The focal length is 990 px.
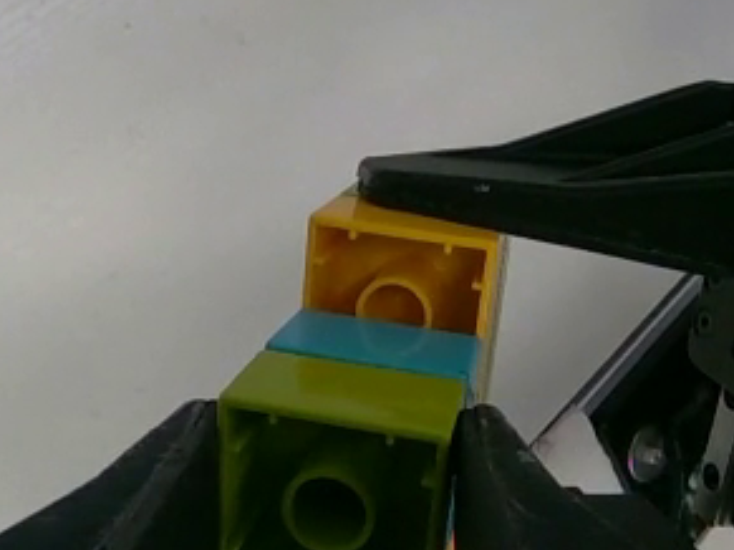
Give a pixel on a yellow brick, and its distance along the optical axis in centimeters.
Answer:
(402, 278), 16.3 centimeters

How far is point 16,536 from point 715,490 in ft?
0.537

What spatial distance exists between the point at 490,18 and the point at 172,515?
0.346 m

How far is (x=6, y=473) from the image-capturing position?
31.1 centimetres

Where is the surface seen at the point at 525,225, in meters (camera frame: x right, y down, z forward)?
(0.026, -0.008, 0.162)

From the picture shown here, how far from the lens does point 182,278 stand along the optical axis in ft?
1.125

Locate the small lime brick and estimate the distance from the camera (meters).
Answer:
(339,505), 0.138 meters

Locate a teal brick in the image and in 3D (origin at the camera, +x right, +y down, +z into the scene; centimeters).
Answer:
[377, 349], at (0.2, 1.1, 15.1)

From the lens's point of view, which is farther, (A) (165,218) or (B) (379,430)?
(A) (165,218)

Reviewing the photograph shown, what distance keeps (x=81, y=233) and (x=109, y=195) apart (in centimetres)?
1.6

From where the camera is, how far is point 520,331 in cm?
43.9

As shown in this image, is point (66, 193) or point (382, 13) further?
point (382, 13)

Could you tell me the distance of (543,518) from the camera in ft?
0.319

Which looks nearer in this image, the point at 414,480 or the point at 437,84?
the point at 414,480

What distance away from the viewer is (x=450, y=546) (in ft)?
0.451

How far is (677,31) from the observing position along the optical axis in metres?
0.488

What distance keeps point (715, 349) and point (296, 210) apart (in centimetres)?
19.4

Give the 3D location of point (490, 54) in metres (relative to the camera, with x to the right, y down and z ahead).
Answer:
(0.052, -0.092, 0.418)

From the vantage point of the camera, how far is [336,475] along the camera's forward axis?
0.129 metres

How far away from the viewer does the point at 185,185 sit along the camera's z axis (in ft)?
1.118
